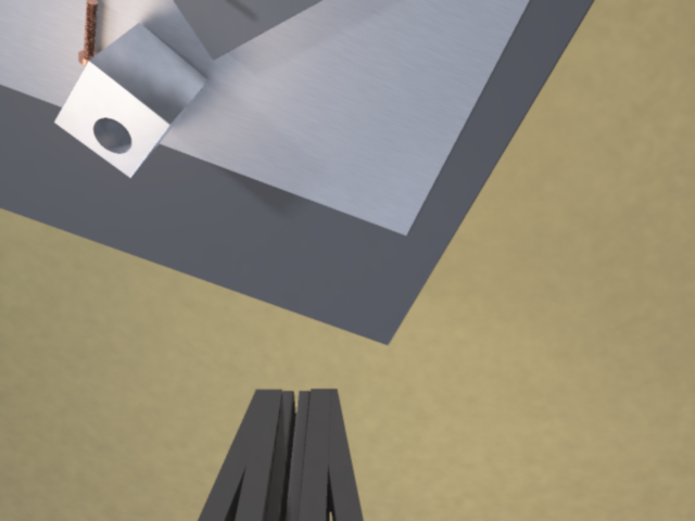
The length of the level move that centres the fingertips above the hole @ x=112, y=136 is 246mm.
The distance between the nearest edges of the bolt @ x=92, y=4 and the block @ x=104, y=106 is 8mm.
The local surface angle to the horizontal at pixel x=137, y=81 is 90 deg.
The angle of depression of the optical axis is 48 deg.
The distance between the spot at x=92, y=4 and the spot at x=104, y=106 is 86mm.
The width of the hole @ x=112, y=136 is 29mm.
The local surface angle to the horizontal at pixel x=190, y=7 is 0 deg.
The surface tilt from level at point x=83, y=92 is 0 deg.
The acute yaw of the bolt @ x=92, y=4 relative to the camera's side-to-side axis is 69 deg.
